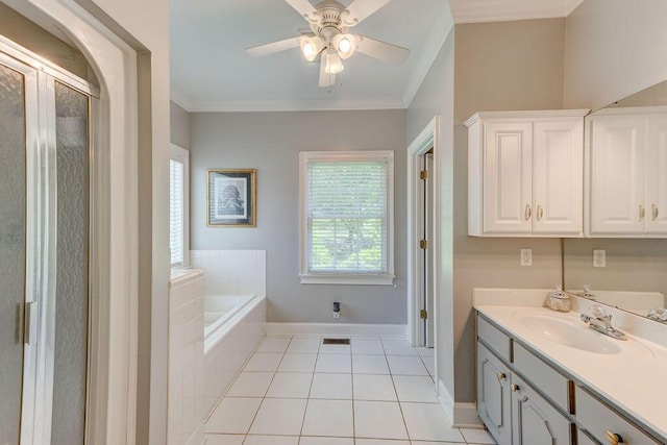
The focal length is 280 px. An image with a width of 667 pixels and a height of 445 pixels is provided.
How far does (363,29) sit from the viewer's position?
2.13 meters

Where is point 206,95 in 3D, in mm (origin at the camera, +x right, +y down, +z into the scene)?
(-1407, -1413, 3158)

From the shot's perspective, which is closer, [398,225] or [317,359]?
[317,359]

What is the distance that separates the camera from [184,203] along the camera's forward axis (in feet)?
10.9

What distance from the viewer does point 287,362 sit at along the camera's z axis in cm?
269

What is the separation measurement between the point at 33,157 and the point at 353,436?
6.80 ft

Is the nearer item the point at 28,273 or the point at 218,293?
the point at 28,273

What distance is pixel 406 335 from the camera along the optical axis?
3.25 metres

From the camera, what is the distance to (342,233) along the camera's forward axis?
3336 mm

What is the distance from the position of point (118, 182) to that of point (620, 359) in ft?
7.07

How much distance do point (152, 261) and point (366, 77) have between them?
2490mm

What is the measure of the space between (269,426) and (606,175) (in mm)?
2534

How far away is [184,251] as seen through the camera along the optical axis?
334 cm

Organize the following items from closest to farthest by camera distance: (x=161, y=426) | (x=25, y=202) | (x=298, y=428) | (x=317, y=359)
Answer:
(x=25, y=202) < (x=161, y=426) < (x=298, y=428) < (x=317, y=359)

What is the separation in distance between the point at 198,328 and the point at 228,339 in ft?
2.32

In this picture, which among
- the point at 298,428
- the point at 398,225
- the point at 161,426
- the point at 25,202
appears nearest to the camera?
the point at 25,202

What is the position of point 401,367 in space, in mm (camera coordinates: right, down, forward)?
(632, 1342, 2633)

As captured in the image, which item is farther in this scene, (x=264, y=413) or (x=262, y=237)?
(x=262, y=237)

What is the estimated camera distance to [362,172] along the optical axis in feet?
10.9

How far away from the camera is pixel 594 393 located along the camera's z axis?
3.28 ft

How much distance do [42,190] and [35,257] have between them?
22cm

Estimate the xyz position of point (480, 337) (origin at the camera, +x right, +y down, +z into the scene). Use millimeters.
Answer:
(942, 732, 1816)

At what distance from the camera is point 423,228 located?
3068 millimetres
